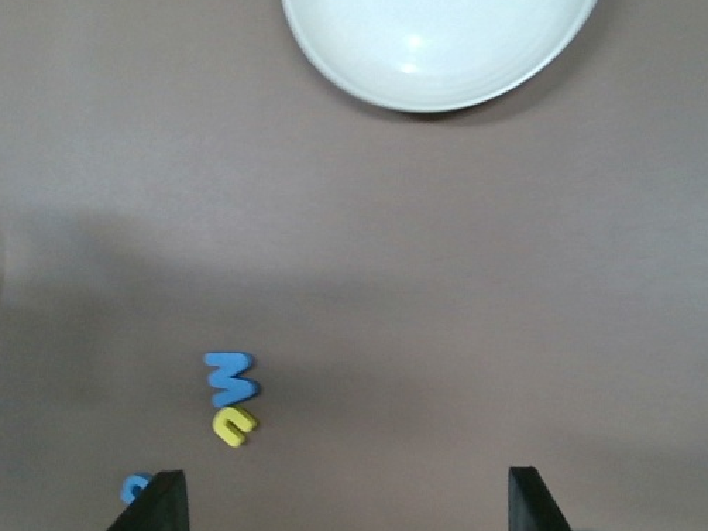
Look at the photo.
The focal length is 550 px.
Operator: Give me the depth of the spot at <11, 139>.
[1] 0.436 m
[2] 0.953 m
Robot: 1
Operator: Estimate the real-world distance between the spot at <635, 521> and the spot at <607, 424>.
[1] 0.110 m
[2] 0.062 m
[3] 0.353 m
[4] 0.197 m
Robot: 2
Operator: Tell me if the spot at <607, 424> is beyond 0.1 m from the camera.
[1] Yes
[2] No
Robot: 1
